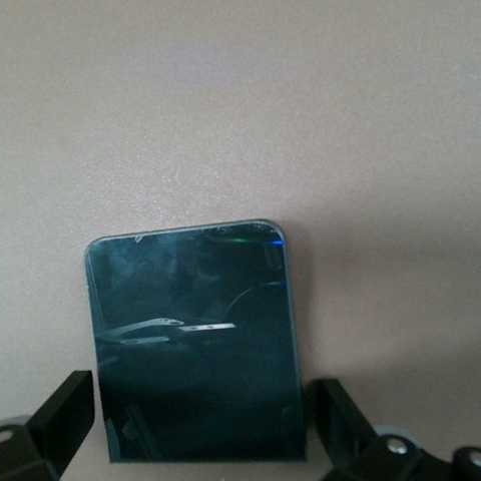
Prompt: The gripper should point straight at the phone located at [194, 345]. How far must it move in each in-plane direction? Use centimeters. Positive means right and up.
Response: (-0.3, 2.7)

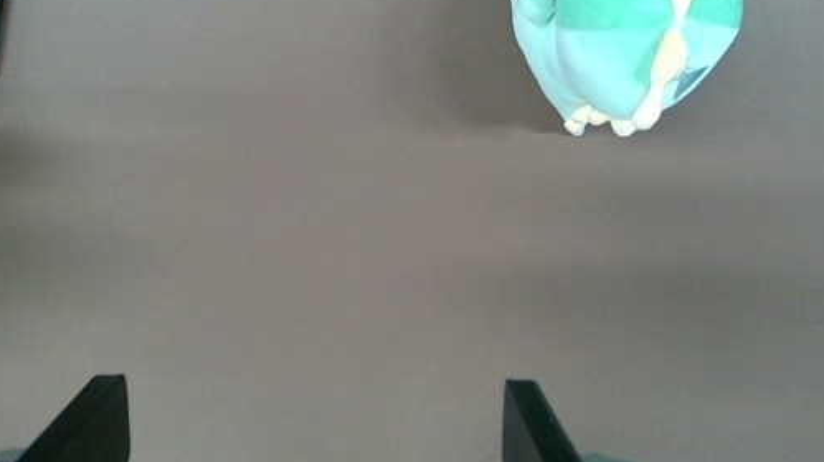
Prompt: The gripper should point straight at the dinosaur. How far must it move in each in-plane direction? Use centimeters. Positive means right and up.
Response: (15.9, 11.9)

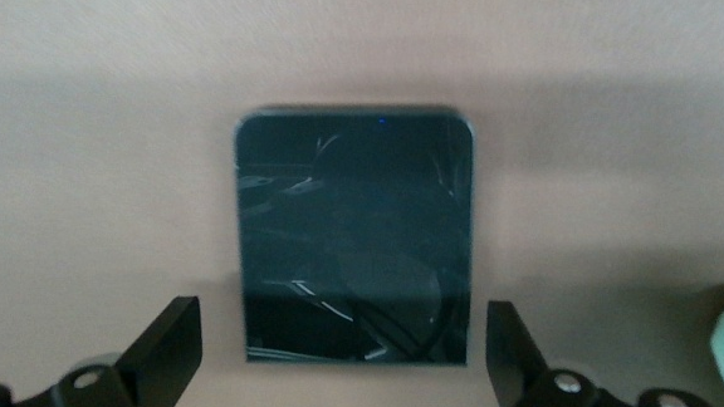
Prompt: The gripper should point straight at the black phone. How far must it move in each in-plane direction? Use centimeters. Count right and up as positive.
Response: (0.2, 2.8)

